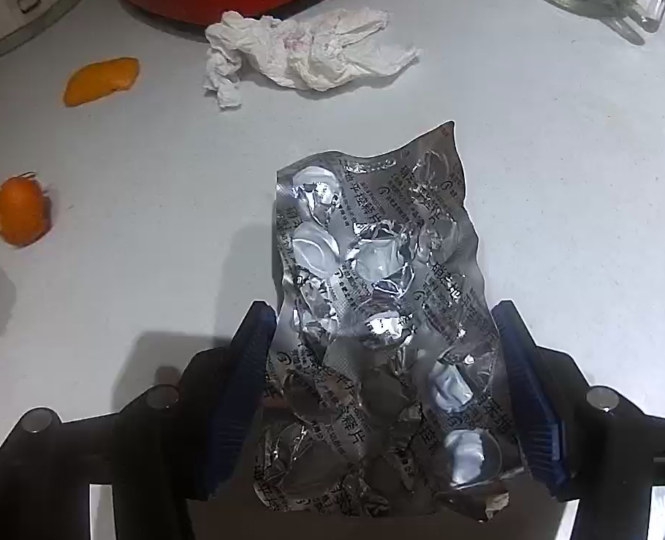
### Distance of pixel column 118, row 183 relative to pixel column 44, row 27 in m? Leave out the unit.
0.247

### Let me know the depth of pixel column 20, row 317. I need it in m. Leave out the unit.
0.163

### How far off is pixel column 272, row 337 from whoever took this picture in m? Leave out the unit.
0.114

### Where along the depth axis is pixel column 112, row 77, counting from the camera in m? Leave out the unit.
0.224

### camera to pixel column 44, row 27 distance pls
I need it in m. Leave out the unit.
0.293

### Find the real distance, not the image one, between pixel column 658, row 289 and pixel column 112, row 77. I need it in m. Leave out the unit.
0.291

